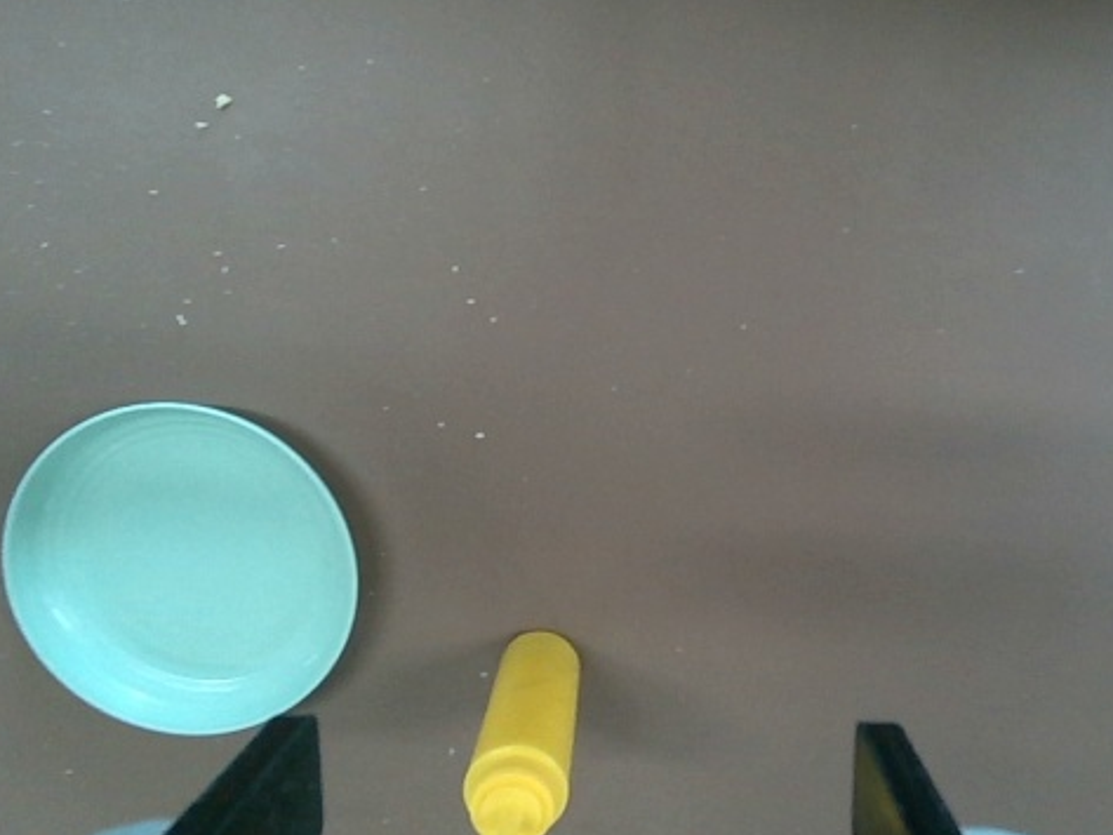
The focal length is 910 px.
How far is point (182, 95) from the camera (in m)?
0.486
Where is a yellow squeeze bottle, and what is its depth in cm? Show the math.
Position in the image: (516, 789)
Endpoints: (465, 775), (565, 804)
Size in pixels = sqrt((565 - 465)^2 + (804 - 775)^2) = 104 px
True size: about 4.8 cm
Distance = focal length * true size / size in pixels = 910 * 4.8 / 104 = 42.0 cm
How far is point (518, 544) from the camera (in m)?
0.537
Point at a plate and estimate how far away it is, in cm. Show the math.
Position in the image: (175, 549)
Endpoints: (3, 568), (356, 568)
Size in pixels = 356 - 3 = 353 px
True size: about 19.7 cm
Distance = focal length * true size / size in pixels = 910 * 19.7 / 353 = 50.8 cm
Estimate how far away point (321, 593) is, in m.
0.532
